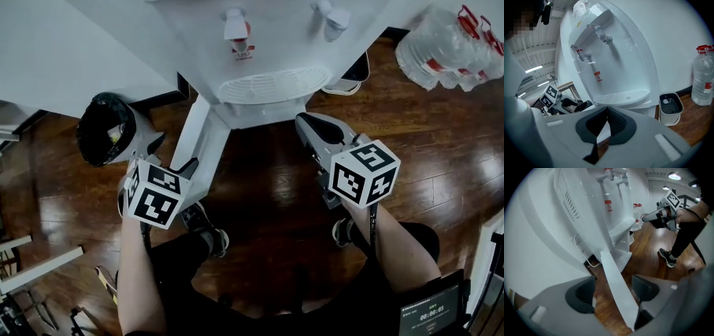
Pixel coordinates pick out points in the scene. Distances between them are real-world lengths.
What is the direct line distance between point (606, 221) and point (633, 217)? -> 208 millimetres.
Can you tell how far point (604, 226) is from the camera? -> 129 millimetres.
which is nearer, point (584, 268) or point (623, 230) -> Point (623, 230).
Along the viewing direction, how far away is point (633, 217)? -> 251 millimetres.
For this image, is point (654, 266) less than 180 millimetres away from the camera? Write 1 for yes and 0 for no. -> 0
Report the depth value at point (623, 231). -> 171 millimetres.
